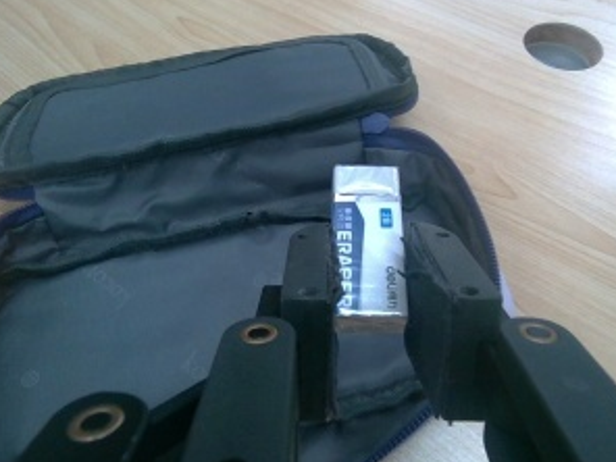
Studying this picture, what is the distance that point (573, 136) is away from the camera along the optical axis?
24.5 centimetres

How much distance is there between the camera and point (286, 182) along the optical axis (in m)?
0.220

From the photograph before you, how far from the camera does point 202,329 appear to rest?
0.189m

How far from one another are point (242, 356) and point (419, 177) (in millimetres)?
160

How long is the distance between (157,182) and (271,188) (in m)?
0.053

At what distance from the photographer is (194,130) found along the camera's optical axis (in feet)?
0.696

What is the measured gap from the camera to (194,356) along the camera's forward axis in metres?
0.182

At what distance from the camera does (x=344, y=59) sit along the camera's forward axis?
0.242 metres

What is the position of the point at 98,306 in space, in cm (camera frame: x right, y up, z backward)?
(-8.9, -3.2, -19.6)

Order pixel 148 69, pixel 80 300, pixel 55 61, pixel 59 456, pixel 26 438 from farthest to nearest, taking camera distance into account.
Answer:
1. pixel 55 61
2. pixel 148 69
3. pixel 80 300
4. pixel 26 438
5. pixel 59 456

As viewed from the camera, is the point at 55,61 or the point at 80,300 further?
the point at 55,61

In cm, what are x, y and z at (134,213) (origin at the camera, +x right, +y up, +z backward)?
(-8.1, 0.8, -21.5)

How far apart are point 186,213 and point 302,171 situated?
0.193 ft

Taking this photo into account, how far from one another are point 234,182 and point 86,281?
79 mm

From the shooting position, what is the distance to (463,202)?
0.183m

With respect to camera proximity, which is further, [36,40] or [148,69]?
[36,40]

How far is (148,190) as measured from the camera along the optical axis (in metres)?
0.216
